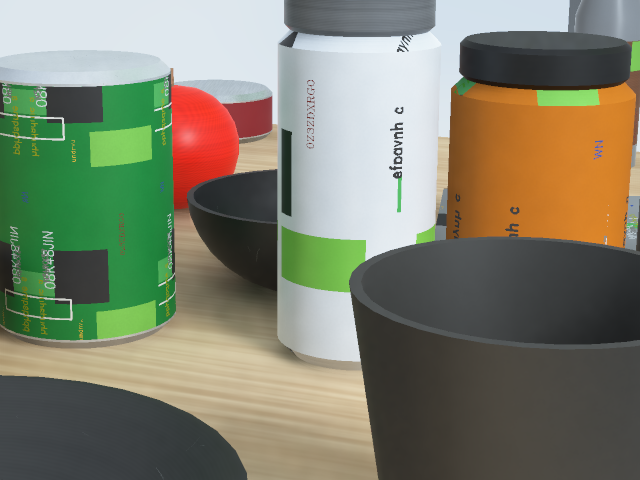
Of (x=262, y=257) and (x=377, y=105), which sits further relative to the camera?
(x=262, y=257)

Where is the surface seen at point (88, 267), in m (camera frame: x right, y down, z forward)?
(-0.090, 0.011, 0.508)

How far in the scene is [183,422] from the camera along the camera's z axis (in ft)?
1.300

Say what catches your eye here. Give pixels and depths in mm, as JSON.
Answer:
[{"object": "jar", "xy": [350, 158], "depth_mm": 473}]

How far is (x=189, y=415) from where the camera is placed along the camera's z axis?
0.400m

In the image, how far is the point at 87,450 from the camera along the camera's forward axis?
0.401 m

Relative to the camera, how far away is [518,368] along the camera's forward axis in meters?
0.278

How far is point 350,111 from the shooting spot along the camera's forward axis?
468 millimetres

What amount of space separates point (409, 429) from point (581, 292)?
0.081 meters

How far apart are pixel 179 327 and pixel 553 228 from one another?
0.161 m

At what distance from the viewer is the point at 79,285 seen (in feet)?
1.673

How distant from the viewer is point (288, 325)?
50.4 cm

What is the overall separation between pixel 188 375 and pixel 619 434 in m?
0.238

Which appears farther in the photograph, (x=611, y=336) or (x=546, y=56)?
(x=546, y=56)

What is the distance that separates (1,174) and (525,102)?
0.203m

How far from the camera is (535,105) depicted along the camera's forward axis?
480 millimetres

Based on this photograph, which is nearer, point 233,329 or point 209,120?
point 233,329

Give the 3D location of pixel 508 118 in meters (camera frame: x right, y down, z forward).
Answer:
(0.070, -0.045, 0.484)
